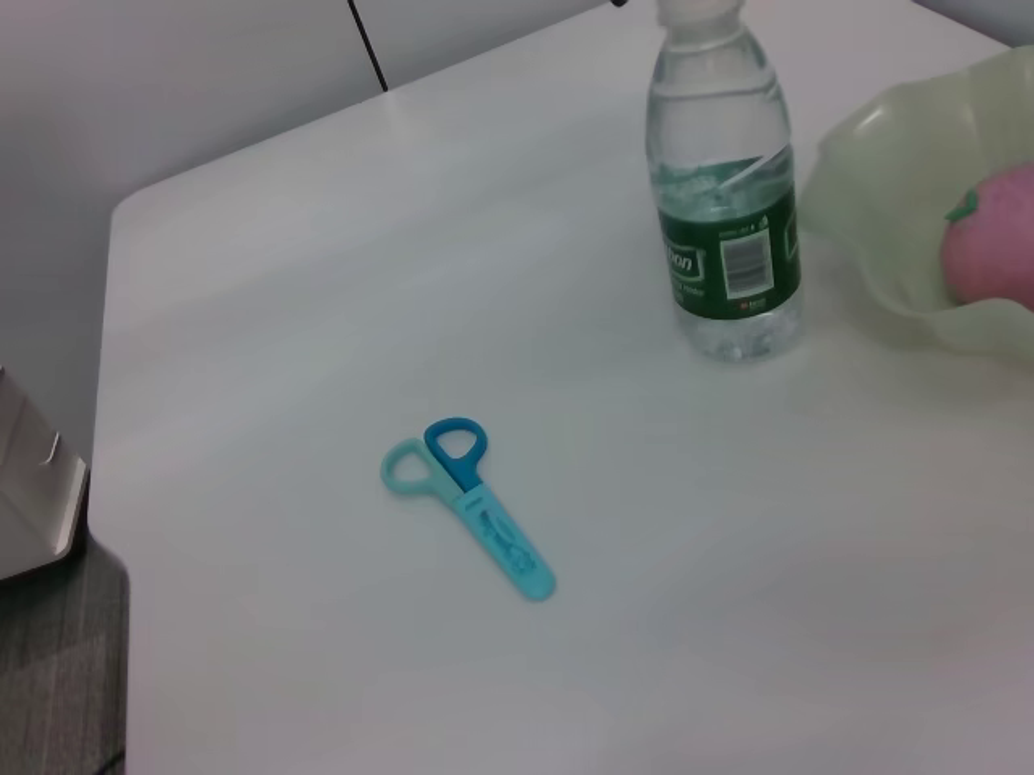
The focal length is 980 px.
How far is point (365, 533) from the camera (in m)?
0.442
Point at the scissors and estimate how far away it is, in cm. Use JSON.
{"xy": [454, 480], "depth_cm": 44.3}
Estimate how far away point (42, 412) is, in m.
0.861
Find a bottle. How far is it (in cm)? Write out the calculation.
Position in the image: (719, 154)
Opposite edges: (652, 184), (792, 174)
Span in pixels = sqrt((792 - 652)**2 + (184 - 174)**2) = 140 px
Physical span ~ 5.8 cm
Depth = focal length * physical span / span in pixels = 980 * 5.8 / 140 = 40.6 cm
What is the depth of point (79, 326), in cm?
85.1
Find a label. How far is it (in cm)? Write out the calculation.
Position in the image: (734, 270)
Opposite edges: (669, 271), (798, 248)
Span in pixels = sqrt((798 - 669)**2 + (271 - 248)**2) = 131 px
Physical span ~ 5.6 cm
Depth = focal length * physical span / span in pixels = 980 * 5.6 / 131 = 41.9 cm
